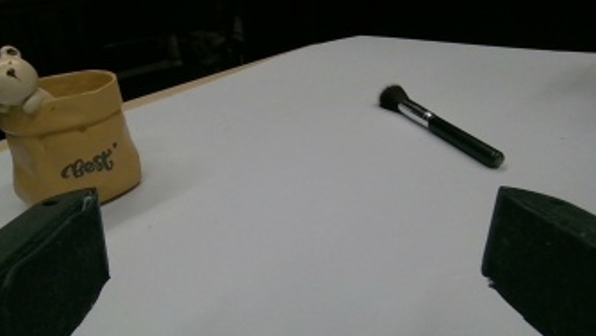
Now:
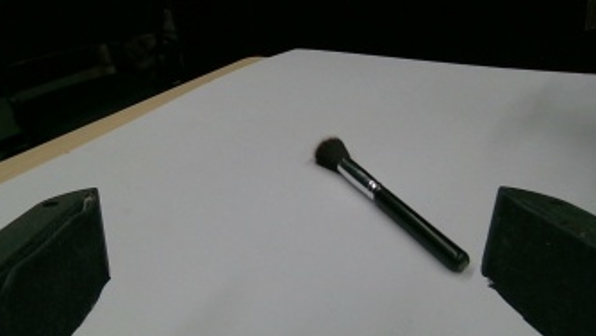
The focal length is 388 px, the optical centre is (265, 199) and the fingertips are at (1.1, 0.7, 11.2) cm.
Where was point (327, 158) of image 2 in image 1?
[389, 99]
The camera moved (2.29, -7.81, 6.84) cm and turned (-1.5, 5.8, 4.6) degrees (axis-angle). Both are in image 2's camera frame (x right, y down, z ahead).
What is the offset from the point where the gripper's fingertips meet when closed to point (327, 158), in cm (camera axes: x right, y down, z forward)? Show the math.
In image 1: (389, 99)
Lens distortion: small
Corrected for the turn = (389, 99) rotated by (1.5, -5.8, -4.6) degrees = (339, 83)
Parallax in y = 83 - 158 = -75 px
Pixels from centre = 83 - 199 = -116 px
Depth = (focal length * move down - pixels from centre * move ahead) / parallax = (388 * (-7.81) - (-116) * 6.84) / (-75) = (-3030.28 - (-793.44)) / (-75) = -2236.84 / (-75) = 29.8 cm
Right of the camera = (x - centre x) * depth / focal length = (327 - 265) * 29.8 / 388 = 4.8 cm
Down from the camera = (y - centre y) * depth / focal length = (158 - 199) * 29.8 / 388 = -3.1 cm
Offset = (right, down, depth) - fingertips = (4.8, -3.1, 29.8) - (1.1, 0.7, 11.2) = (3.7, -3.8, 18.6) cm
Between the fingers? no
